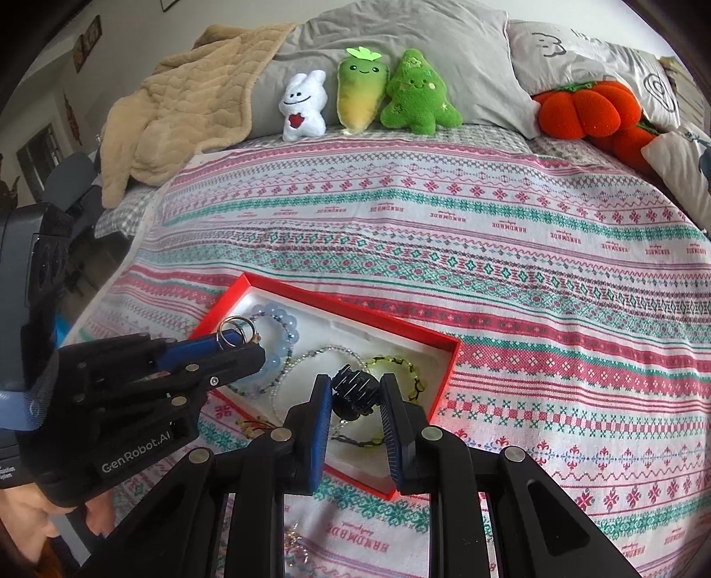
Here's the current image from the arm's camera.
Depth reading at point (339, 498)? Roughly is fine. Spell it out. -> One hundred forty-four millimetres
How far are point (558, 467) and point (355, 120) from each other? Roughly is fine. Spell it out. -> Six hundred twenty-four millimetres
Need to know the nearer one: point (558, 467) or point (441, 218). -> Point (558, 467)
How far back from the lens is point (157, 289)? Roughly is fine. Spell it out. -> Three hundred two millimetres
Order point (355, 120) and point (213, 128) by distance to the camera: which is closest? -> Point (355, 120)
